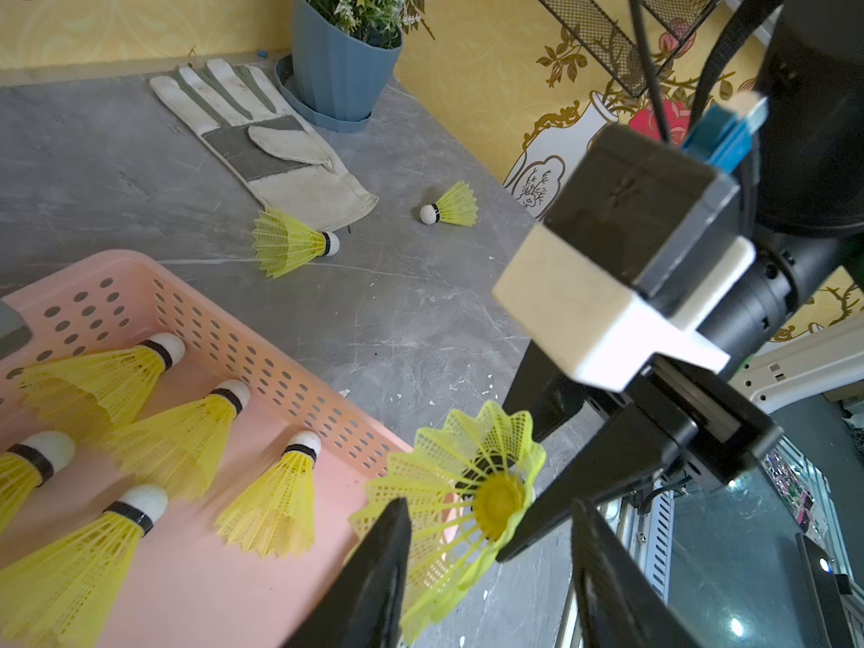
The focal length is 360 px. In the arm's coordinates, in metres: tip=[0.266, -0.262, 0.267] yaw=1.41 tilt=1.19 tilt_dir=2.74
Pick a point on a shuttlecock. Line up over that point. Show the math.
Shuttlecock: pixel (268, 520)
Where the gripper would land: (308, 576)
Offset right in the image ≈ -0.039 m
Offset up in the image ≈ 0.030 m
Image right, in the arm's axes = (cos(yaw), sin(yaw)) = (cos(1.41), sin(1.41)) = (0.160, 0.987)
Image up, in the arm's axes = (-sin(yaw), cos(yaw)) = (-0.987, 0.160)
Move = offset right × image right + offset up × image up = -0.039 × (0.160, 0.987) + 0.030 × (-0.987, 0.160) = (-0.036, -0.034) m
Goal = tip + move = (0.266, -0.262) + (-0.036, -0.034) = (0.230, -0.296) m
Length of the move = √((-0.036)² + (-0.034)²) = 0.050 m
Lined up already (within 0.02 m)? 0.050 ≥ 0.02, so no
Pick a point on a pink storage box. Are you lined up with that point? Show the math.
Pink storage box: pixel (203, 595)
Where the gripper would land: (308, 576)
Offset right in the image ≈ -0.063 m
Offset up in the image ≈ -0.011 m
Image right, in the arm's axes = (cos(yaw), sin(yaw)) = (cos(1.41), sin(1.41)) = (0.160, 0.987)
Image up, in the arm's axes = (-sin(yaw), cos(yaw)) = (-0.987, 0.160)
Move = offset right × image right + offset up × image up = -0.063 × (0.160, 0.987) + (-0.011) × (-0.987, 0.160) = (0.001, -0.064) m
Goal = tip + move = (0.266, -0.262) + (0.001, -0.064) = (0.267, -0.326) m
Length of the move = √(0.001² + (-0.064)²) = 0.064 m
Lined up (within 0.02 m)? 0.064 ≥ 0.02, so no
